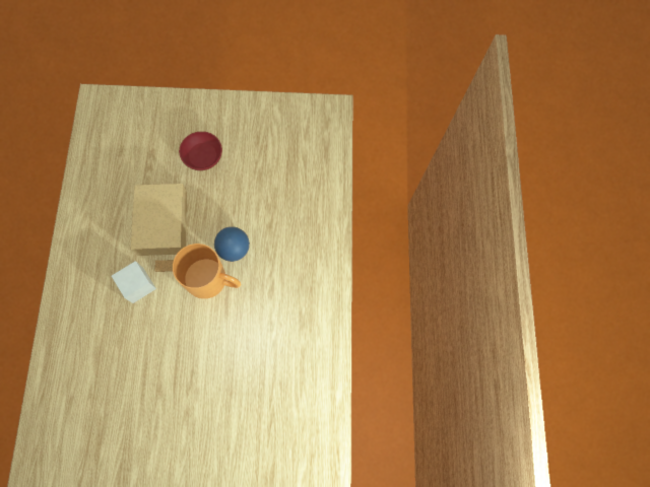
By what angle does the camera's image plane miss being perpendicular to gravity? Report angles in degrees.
18 degrees.
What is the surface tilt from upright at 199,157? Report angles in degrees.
90 degrees.
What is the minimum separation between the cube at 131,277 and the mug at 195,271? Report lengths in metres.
0.05 m.
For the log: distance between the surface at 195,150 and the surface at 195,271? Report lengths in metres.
0.26 m.
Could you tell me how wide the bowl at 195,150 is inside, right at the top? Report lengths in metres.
0.08 m.
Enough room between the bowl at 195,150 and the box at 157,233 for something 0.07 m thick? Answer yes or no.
No.
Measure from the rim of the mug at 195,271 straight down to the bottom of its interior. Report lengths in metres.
0.09 m.
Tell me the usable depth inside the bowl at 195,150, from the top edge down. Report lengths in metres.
0.02 m.
